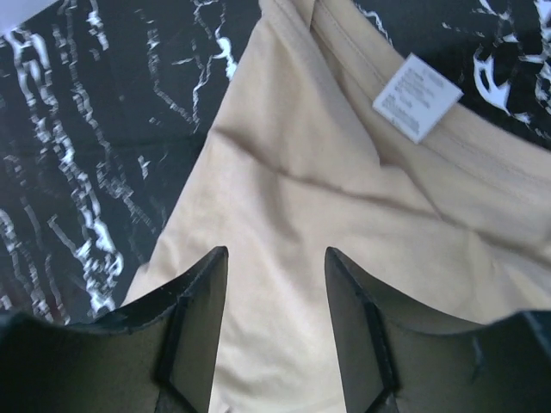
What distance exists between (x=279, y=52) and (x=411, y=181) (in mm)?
103

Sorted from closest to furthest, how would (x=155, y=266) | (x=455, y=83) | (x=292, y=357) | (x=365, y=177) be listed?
(x=455, y=83), (x=365, y=177), (x=292, y=357), (x=155, y=266)

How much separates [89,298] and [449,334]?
352 mm

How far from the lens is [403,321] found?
69 mm

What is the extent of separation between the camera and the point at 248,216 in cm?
22.9

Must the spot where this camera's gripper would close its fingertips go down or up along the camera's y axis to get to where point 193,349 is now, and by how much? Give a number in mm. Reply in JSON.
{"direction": "down", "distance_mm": 19}

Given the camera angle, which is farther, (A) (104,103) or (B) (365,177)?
(A) (104,103)

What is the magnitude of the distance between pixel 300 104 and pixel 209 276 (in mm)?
121

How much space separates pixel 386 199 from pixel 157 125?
16.5cm

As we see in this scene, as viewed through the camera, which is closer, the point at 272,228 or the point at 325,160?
the point at 325,160

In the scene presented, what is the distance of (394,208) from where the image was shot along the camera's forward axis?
0.191 m

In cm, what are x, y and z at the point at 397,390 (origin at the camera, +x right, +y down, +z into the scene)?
(2.3, 3.5, 6.4)

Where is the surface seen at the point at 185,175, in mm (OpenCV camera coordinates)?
(-67, -25, 242)

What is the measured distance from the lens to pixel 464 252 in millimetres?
184

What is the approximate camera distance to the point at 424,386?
0.186 feet

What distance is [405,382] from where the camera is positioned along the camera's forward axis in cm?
6.0

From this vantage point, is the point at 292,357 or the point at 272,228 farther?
the point at 292,357

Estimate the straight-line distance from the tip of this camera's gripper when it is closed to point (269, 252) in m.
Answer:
0.082

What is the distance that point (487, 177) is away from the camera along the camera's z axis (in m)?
0.169

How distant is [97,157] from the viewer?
27.0 cm

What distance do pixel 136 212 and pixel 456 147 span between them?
0.230 metres

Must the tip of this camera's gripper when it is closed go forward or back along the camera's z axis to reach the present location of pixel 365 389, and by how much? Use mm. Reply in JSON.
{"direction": "back", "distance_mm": 66}

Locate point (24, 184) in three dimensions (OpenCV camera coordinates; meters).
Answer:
(-0.240, -0.024, 0.314)

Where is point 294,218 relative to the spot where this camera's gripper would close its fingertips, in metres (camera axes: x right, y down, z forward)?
(0.012, -0.014, 0.067)

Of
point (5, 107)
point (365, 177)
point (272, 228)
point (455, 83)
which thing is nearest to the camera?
point (455, 83)

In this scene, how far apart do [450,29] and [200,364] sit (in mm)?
180

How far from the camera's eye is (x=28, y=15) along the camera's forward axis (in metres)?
0.257
